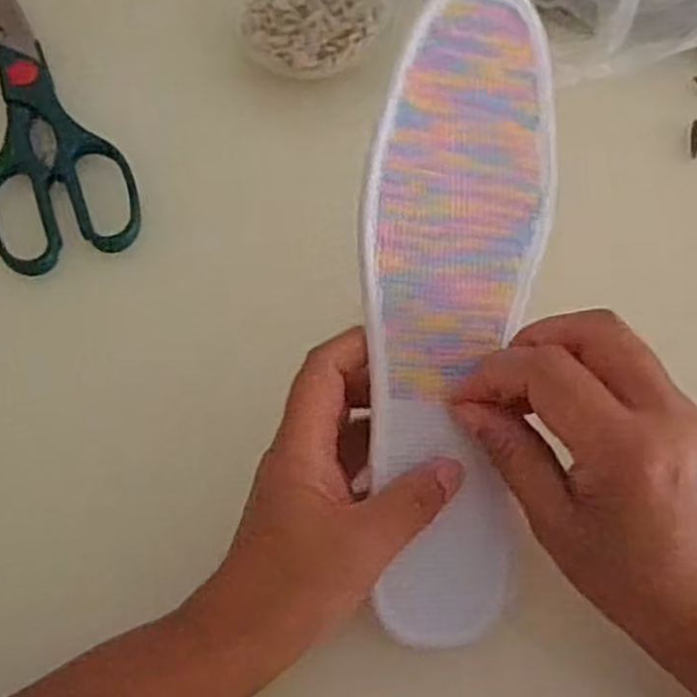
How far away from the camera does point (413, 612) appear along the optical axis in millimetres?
286

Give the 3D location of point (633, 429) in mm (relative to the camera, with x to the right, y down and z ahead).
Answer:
(91, 27, 252)

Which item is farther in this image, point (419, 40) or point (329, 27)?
point (329, 27)

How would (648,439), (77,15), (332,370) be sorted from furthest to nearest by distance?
(77,15) → (332,370) → (648,439)

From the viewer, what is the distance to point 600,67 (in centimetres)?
44.0

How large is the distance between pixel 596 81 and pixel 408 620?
30.9 cm

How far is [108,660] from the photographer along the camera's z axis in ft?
0.841

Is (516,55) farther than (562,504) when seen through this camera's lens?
Yes

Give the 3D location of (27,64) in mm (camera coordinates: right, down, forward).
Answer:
(-179, -157, 436)

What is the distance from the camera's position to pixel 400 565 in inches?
11.32

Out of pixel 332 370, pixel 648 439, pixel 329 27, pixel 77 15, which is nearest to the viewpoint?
pixel 648 439

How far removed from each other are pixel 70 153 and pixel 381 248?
0.674 feet

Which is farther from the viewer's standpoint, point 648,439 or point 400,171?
point 400,171

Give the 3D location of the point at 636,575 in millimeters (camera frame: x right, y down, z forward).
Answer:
(97, 77, 259)

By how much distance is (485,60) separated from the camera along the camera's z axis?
0.305 m

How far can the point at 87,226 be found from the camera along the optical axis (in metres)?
0.392

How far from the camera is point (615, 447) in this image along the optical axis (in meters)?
0.253

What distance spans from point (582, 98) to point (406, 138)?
0.189 m

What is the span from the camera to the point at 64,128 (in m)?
0.415

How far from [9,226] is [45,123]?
6.5cm

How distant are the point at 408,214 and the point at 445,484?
0.333 feet

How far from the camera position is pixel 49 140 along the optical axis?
41.2cm
